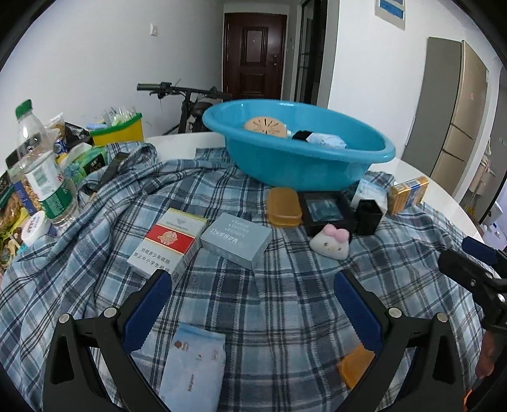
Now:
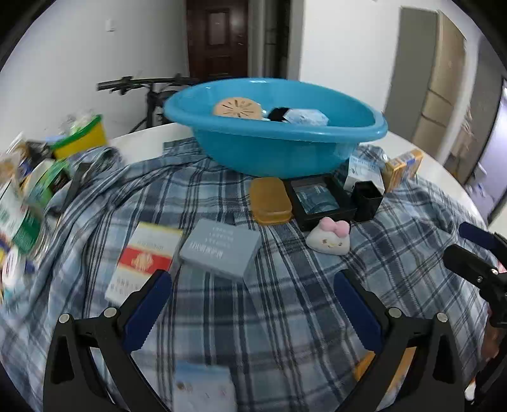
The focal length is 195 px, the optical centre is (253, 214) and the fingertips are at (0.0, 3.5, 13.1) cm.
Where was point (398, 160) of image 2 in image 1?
[403, 185]
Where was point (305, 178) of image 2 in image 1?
[317, 192]
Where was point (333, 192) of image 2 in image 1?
[340, 207]
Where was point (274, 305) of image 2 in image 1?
[274, 290]
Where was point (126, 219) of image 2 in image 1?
[157, 204]
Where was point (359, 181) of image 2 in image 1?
[363, 199]
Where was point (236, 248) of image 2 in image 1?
[249, 238]
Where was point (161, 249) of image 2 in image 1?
[185, 231]
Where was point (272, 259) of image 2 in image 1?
[278, 253]
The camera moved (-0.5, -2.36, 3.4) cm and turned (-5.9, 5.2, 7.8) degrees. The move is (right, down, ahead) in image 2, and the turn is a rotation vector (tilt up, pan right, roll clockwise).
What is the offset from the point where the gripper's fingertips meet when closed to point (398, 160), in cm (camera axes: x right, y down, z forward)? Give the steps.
Same point in image 1: (403, 185)
Lens distortion: large, but it mostly cancels out here
Without the rotation = (403, 185) rotated by (5.9, -5.2, -7.8) degrees = (374, 148)
Shift in x = 374 - 398 = -24 px
Pixels from centre = 374 - 253 = 121 px
Depth = (focal length * move right - pixels from centre * move ahead) / shift = (195 * (-0.5) - 121 * 3.4) / (-24) = (-97.5 - 411.4) / (-24) = -508.9 / (-24) = 21.2 cm
Right of the camera ≈ 20.6 cm
Down from the camera ≈ -7.6 cm
Offset = (right, down, depth) - fingertips = (20.6, -7.6, 21.2) - (0.0, 3.5, 13.1) = (20.6, -11.1, 8.1) cm
Between the fingers? no
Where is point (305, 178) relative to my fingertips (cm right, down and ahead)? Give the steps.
Same point in image 1: (317, 192)
Lens distortion: small
Without the rotation = (317, 192) rotated by (5.9, -5.2, -7.8) degrees = (294, 165)
Shift in y = 165 - 178 = -13 px
Pixels from centre = 165 - 214 = -49 px
Depth = (focal length * move down - pixels from centre * move ahead) / shift = (195 * (-2.36) - (-49) * 3.4) / (-13) = (-460.2 - (-166.6)) / (-13) = -293.6 / (-13) = 22.6 cm
Right of the camera ≈ 6.3 cm
Down from the camera ≈ -4.3 cm
Offset = (right, down, depth) - fingertips = (6.3, -4.3, 22.6) - (0.0, 3.5, 13.1) = (6.3, -7.8, 9.5) cm
Between the fingers? no
